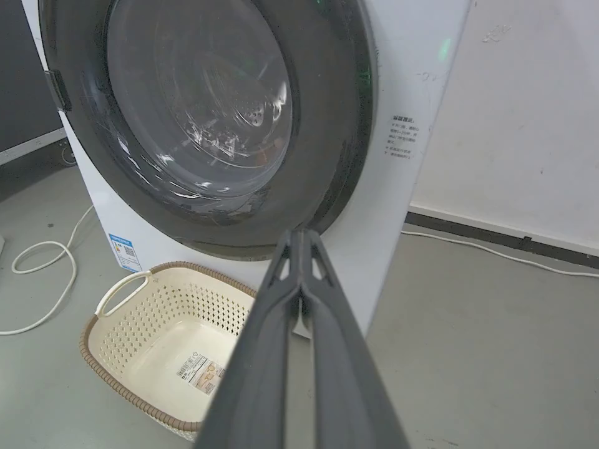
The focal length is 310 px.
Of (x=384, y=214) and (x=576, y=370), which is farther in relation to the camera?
(x=576, y=370)

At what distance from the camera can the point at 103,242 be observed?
2.851ft

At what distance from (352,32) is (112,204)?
56.7cm

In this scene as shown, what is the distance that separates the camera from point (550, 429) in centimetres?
53.4

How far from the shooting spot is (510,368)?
24.65 inches

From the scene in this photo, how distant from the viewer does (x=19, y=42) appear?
35.33 inches

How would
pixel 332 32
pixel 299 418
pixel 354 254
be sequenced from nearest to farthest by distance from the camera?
pixel 332 32, pixel 354 254, pixel 299 418

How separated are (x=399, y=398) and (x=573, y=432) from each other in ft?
1.03

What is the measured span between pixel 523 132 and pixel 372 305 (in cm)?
62.1

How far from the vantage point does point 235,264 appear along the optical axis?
57.2 centimetres

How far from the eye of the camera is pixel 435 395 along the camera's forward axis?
58.2 centimetres

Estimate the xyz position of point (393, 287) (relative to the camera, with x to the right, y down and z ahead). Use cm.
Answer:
(24.2, 16.3, 79.5)

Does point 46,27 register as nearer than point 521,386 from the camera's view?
Yes

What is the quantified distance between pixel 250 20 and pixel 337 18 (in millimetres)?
133

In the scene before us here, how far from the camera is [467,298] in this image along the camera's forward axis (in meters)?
0.77

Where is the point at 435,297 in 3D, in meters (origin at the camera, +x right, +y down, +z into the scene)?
(0.340, 0.184, 0.771)

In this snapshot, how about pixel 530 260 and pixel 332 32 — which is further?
pixel 530 260

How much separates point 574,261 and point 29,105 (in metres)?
1.80

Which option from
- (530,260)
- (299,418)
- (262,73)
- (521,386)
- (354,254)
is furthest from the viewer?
(530,260)

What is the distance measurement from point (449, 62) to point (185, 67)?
13.70 inches

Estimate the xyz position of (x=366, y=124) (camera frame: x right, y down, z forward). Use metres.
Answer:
(0.065, -0.098, 0.299)

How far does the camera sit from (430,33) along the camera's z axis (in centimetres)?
27.9

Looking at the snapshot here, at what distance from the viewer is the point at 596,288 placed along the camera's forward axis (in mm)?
806
